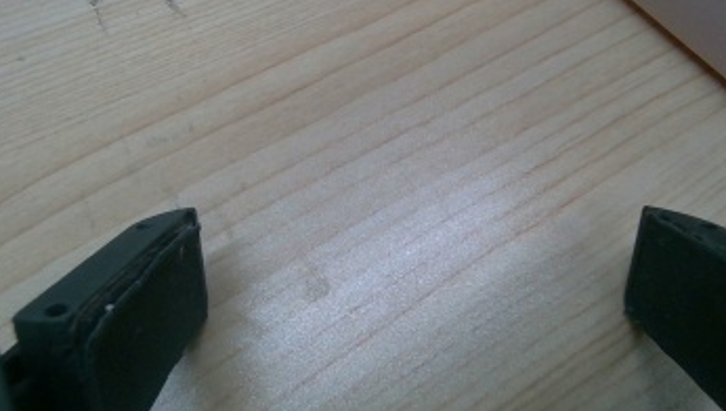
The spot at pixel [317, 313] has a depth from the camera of 103 millimetres.
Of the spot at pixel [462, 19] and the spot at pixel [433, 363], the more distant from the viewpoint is the spot at pixel [462, 19].
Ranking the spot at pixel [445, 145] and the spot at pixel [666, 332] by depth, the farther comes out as the spot at pixel [445, 145].
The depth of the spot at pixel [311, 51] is 132 millimetres.
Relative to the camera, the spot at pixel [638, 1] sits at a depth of 134 millimetres.
